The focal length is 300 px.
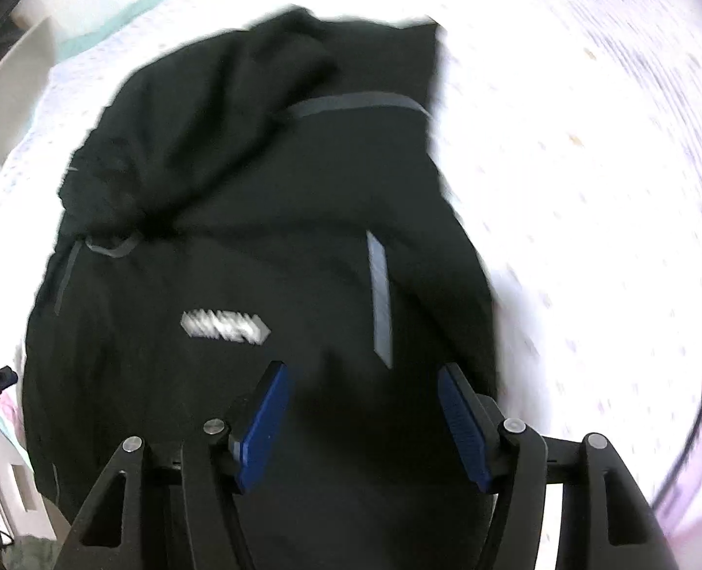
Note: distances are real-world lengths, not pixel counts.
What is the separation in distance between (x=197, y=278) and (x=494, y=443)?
21.9cm

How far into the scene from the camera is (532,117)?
205 millimetres

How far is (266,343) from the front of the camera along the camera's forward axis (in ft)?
0.602

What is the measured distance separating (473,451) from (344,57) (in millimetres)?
332

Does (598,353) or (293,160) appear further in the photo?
(293,160)

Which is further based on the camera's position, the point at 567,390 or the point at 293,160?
the point at 293,160

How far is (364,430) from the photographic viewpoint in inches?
6.31

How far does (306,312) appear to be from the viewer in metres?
0.185

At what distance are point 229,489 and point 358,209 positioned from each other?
0.180 metres

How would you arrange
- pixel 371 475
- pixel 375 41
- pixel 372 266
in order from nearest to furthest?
pixel 371 475
pixel 372 266
pixel 375 41

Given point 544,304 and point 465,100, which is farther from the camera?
point 465,100

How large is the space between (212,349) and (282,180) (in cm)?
13.5

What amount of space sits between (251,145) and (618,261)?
0.309 meters

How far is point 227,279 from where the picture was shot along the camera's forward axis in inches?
8.05

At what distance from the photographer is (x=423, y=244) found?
0.186 metres

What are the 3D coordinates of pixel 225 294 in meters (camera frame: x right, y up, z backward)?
(-0.089, -0.006, -0.201)

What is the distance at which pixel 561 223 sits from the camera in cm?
17.9

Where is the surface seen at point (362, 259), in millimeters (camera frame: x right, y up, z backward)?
(7, 16, -190)

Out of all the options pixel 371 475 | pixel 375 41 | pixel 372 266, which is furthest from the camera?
pixel 375 41

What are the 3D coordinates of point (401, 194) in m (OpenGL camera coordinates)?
(0.035, 0.063, -0.200)

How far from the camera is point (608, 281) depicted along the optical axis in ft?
0.535

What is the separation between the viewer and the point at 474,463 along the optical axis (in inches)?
2.73

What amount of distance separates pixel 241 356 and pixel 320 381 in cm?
5.6
